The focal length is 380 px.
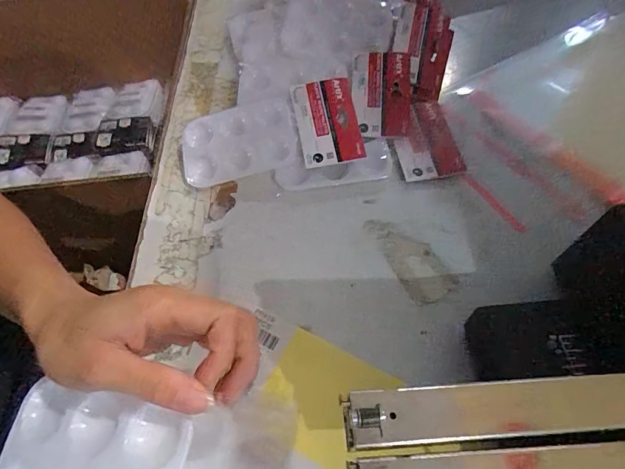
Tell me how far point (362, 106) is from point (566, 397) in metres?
0.327

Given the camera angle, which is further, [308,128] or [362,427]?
[308,128]

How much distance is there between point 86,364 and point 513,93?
0.612 meters

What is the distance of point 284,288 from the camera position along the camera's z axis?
0.341 m

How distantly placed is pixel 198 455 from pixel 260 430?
75 mm

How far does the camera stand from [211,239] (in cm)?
37.4

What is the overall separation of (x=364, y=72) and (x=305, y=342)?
0.309 meters

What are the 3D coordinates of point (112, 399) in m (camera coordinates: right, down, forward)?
(-0.111, 0.092, 0.211)

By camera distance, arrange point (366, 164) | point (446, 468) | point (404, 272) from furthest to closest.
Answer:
point (366, 164)
point (404, 272)
point (446, 468)

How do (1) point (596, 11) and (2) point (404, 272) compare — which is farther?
(1) point (596, 11)

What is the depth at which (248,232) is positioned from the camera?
374 millimetres

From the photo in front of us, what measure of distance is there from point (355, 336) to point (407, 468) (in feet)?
0.479

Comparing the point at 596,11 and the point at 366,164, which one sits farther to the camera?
the point at 596,11

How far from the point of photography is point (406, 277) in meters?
0.342

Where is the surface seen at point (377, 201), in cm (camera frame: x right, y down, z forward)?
(6.5, -3.3, 38.3)

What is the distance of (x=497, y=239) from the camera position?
359mm

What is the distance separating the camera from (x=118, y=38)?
0.757 m

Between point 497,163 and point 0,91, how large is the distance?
3.223ft

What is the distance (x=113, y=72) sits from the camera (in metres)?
0.790

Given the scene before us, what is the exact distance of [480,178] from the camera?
394 mm

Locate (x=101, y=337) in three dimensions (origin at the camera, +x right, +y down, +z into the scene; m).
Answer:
(-0.106, 0.051, 0.190)

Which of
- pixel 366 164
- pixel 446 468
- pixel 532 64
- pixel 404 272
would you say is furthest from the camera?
pixel 532 64

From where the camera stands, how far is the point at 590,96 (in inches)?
25.64
